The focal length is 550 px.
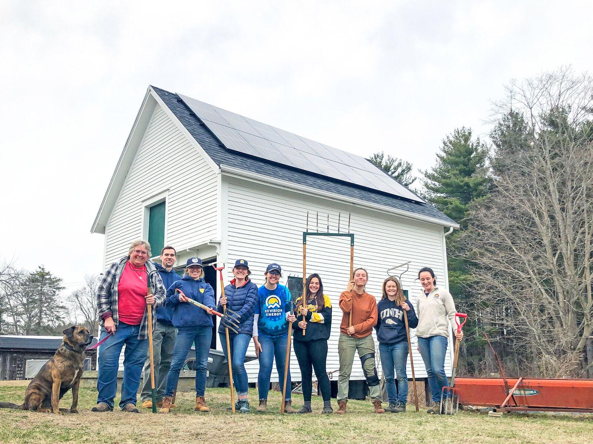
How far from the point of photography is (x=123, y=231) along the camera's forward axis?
15.3 m

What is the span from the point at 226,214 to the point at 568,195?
15.3 metres

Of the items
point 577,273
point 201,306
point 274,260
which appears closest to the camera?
point 201,306

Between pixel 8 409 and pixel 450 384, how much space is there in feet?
17.6

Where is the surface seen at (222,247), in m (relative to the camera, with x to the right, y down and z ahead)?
(-1.54, 0.53, 11.49)

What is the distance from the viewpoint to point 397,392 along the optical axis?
28.3ft

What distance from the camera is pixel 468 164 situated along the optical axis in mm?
30984

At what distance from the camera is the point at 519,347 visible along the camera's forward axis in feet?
80.3

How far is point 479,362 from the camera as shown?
88.5 ft

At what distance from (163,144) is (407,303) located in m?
9.42

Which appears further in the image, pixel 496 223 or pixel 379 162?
pixel 379 162

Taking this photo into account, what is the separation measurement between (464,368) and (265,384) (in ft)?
75.0

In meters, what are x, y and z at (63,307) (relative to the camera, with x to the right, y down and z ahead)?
(-17.30, 6.36, 40.88)

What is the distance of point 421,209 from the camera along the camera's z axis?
16.2 m

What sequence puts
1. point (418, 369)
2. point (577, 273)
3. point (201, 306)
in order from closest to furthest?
point (201, 306)
point (418, 369)
point (577, 273)

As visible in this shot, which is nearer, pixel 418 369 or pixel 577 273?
pixel 418 369

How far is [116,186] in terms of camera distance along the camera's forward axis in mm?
15703

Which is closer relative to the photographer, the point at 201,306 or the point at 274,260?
the point at 201,306

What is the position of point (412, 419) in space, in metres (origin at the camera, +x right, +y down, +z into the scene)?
(1.23, 2.09, 5.81)

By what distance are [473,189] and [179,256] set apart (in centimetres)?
2104

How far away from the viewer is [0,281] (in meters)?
20.2

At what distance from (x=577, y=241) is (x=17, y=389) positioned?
1955cm

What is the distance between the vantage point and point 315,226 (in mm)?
13359
